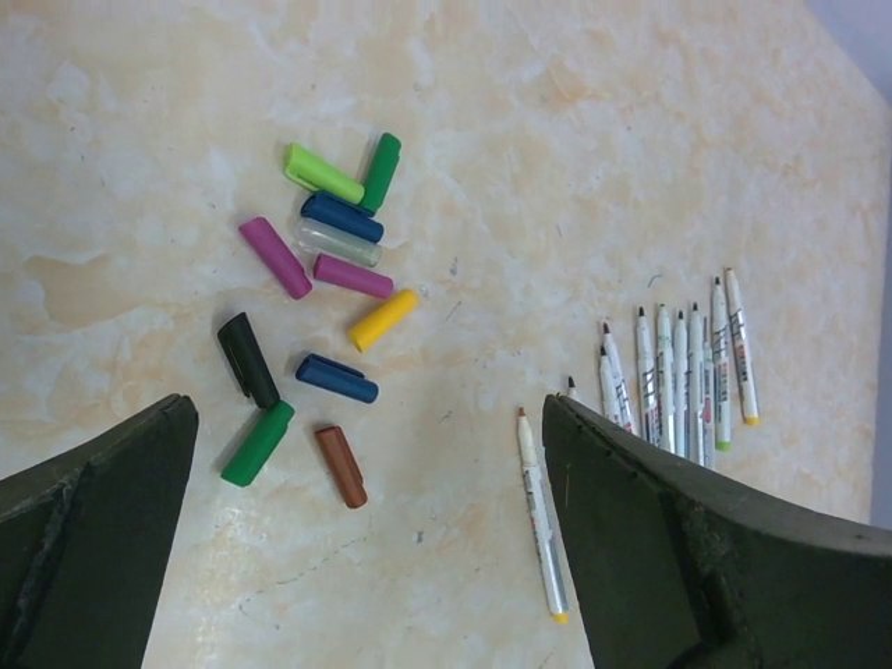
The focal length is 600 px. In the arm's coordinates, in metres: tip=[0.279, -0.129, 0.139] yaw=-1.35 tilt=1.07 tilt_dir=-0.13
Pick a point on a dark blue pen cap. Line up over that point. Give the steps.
Dark blue pen cap: at (325, 208)
Spot straight below the gripper: (207, 404)
Error right in the image ≈ 0.048 m
Error up in the image ≈ 0.090 m
Image right, in the arm's axes = (cos(yaw), sin(yaw)) = (cos(-1.35), sin(-1.35)) = (0.219, -0.976)
Image up, in the arm's axes = (-sin(yaw), cos(yaw)) = (0.976, 0.219)
Move = error right × image right + error up × image up = 0.048 × (0.219, -0.976) + 0.090 × (0.976, 0.219) = (0.098, -0.027) m
Target = tip + move = (0.279, -0.129) + (0.098, -0.027) = (0.377, -0.156) m
Distance to move = √(0.098² + (-0.027)²) = 0.102 m
Already lined up (within 0.02 m)? 0.102 ≥ 0.02, so no
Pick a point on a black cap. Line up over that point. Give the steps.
Black cap: at (236, 335)
Spot straight below the gripper: (207, 404)
Error right in the image ≈ 0.009 m
Error up in the image ≈ 0.029 m
Image right, in the arm's axes = (cos(yaw), sin(yaw)) = (cos(-1.35), sin(-1.35)) = (0.219, -0.976)
Image up, in the arm's axes = (-sin(yaw), cos(yaw)) = (0.976, 0.219)
Move = error right × image right + error up × image up = 0.009 × (0.219, -0.976) + 0.029 × (0.976, 0.219) = (0.030, -0.002) m
Target = tip + move = (0.279, -0.129) + (0.030, -0.002) = (0.309, -0.131) m
Distance to move = √(0.030² + (-0.002)²) = 0.030 m
Already lined up (within 0.02 m)? 0.030 ≥ 0.02, so no
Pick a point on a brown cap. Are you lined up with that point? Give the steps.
Brown cap: at (329, 438)
Spot straight below the gripper: (207, 404)
Error right in the image ≈ 0.055 m
Error up in the image ≈ -0.015 m
Image right, in the arm's axes = (cos(yaw), sin(yaw)) = (cos(-1.35), sin(-1.35)) = (0.219, -0.976)
Image up, in the arm's axes = (-sin(yaw), cos(yaw)) = (0.976, 0.219)
Move = error right × image right + error up × image up = 0.055 × (0.219, -0.976) + (-0.015) × (0.976, 0.219) = (-0.003, -0.057) m
Target = tip + move = (0.279, -0.129) + (-0.003, -0.057) = (0.276, -0.186) m
Distance to move = √((-0.003)² + (-0.057)²) = 0.057 m
Lined up (within 0.02 m)? 0.057 ≥ 0.02, so no
